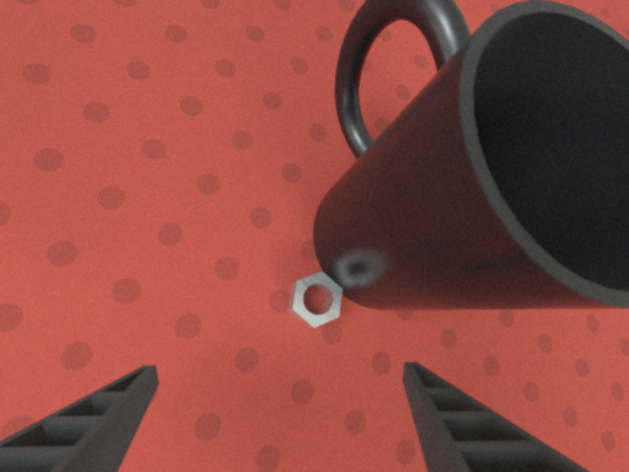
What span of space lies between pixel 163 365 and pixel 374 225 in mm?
92

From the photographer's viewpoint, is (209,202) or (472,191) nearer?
(472,191)

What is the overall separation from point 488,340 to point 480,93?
117 mm

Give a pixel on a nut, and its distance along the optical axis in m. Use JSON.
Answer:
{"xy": [329, 304], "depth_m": 0.135}

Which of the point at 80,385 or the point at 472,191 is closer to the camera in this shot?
the point at 472,191

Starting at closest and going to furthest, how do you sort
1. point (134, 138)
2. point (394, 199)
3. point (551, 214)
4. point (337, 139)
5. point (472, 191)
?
point (472, 191), point (394, 199), point (551, 214), point (134, 138), point (337, 139)

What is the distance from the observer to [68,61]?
13.4 centimetres

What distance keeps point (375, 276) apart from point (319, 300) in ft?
0.139

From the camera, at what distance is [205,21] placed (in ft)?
0.510

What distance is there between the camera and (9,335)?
0.360 ft

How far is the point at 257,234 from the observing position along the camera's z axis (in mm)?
140

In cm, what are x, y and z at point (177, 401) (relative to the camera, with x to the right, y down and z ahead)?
(-4.9, 6.0, 11.9)

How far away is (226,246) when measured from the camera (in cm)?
13.6

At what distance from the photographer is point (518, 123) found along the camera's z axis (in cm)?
10.6

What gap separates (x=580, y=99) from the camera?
91 mm

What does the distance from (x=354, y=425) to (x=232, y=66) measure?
166 millimetres

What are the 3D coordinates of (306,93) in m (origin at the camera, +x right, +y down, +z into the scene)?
(-0.004, -0.070, 0.162)

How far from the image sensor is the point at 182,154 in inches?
5.46

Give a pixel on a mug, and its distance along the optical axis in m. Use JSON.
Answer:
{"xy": [442, 188], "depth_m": 0.064}
